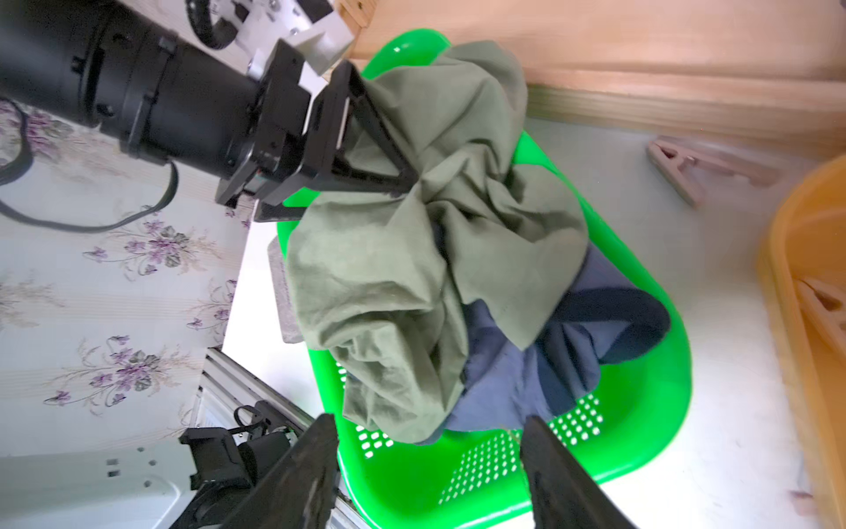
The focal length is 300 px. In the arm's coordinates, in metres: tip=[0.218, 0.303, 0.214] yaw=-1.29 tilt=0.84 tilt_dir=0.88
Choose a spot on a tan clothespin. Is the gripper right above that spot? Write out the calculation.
Tan clothespin: at (671, 155)
Where the gripper would land: (524, 380)
Gap right in the picture ≈ 0.104 m
Gap up in the picture ≈ 0.159 m
Picture right, in the arm's axes = (cos(yaw), sin(yaw)) = (cos(-1.29), sin(-1.29)) = (0.277, -0.961)
Picture up, in the arm's axes = (-sin(yaw), cos(yaw)) = (0.961, 0.277)
Move = gap right × picture right + gap up × picture up = 0.104 × (0.277, -0.961) + 0.159 × (0.961, 0.277) = (0.182, -0.056) m
Goal = tip + move = (0.218, 0.303) + (0.182, -0.056) = (0.400, 0.247) m
Length of the move = √(0.182² + (-0.056)²) = 0.190 m
Lined up (within 0.02 m)? 0.190 ≥ 0.02, so no
